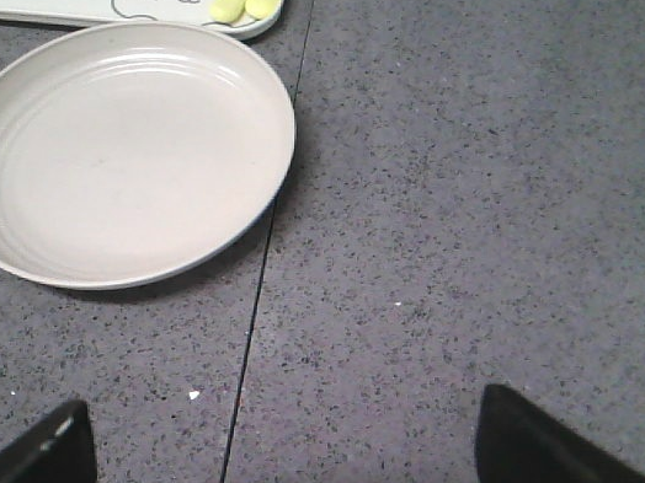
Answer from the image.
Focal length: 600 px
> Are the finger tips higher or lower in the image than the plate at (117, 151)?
Lower.
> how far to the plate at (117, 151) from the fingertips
Roughly 28.8 centimetres.
